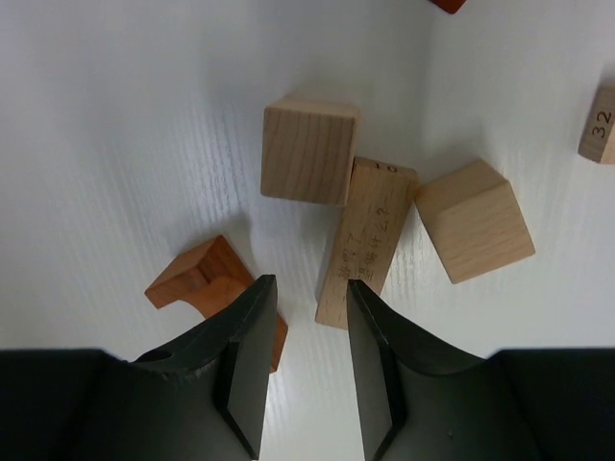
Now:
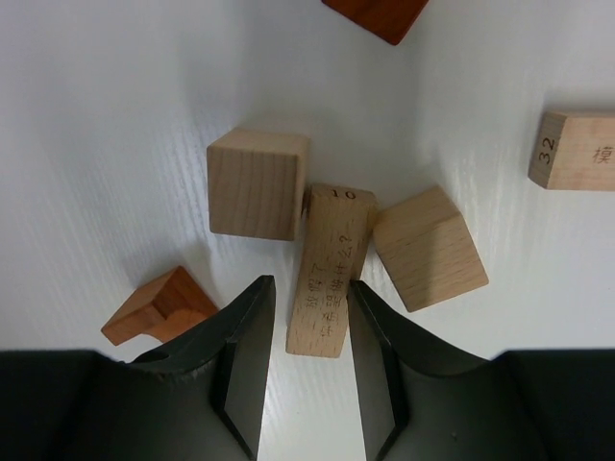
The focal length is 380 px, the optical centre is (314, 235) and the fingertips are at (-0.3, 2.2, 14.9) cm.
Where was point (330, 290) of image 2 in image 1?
[364, 263]
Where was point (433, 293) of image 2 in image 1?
[478, 263]
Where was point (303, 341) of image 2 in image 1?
[332, 312]
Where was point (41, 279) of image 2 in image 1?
[86, 243]
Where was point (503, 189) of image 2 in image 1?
[551, 164]
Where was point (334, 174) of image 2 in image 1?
[377, 147]
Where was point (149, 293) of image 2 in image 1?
[192, 258]
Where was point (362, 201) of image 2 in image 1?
[403, 175]
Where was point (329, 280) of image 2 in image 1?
[363, 253]
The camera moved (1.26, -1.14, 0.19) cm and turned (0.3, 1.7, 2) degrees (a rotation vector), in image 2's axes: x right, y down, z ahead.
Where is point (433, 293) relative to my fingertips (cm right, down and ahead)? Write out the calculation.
Same point in image 1: (478, 263)
Lens distortion: small
With the camera's turn undone = (478, 263) rotated by (-0.3, -1.7, -2) degrees = (466, 259)
Shift in y = 259 - 293 = -34 px
Pixels from centre = 259 - 235 = 24 px
Depth = (focal length * move down - pixels from centre * move ahead) / shift = (380 * (-1.14) - 24 * 0.19) / (-34) = (-433.2 - 4.56) / (-34) = -437.76 / (-34) = 12.9 cm
Right of the camera = (x - centre x) * depth / focal length = (433 - 314) * 12.9 / 380 = 4.0 cm
Down from the camera = (y - centre y) * depth / focal length = (293 - 235) * 12.9 / 380 = 2.0 cm
From the fingertips = (right, down, depth) - fingertips = (4.0, 2.0, 12.9) - (-0.3, 2.2, 14.9) = (4.3, -0.2, -2.0) cm
Is that point where the fingertips would close? maybe
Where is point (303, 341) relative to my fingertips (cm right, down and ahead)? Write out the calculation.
Same point in image 1: (332, 312)
Lens distortion: small
With the camera's turn undone = (332, 312) rotated by (-0.3, -1.7, -2) degrees = (323, 314)
Shift in y = 314 - 341 = -27 px
Pixels from centre = 314 - 235 = 79 px
Depth = (focal length * move down - pixels from centre * move ahead) / shift = (380 * (-1.14) - 79 * 0.19) / (-27) = (-433.2 - 15.01) / (-27) = -448.21 / (-27) = 16.6 cm
Right of the camera = (x - centre x) * depth / focal length = (303 - 314) * 16.6 / 380 = -0.5 cm
Down from the camera = (y - centre y) * depth / focal length = (341 - 235) * 16.6 / 380 = 4.6 cm
From the fingertips = (right, down, depth) - fingertips = (-0.5, 4.6, 16.6) - (-0.3, 2.2, 14.9) = (-0.2, 2.4, 1.7) cm
Is that point where the fingertips would close? no
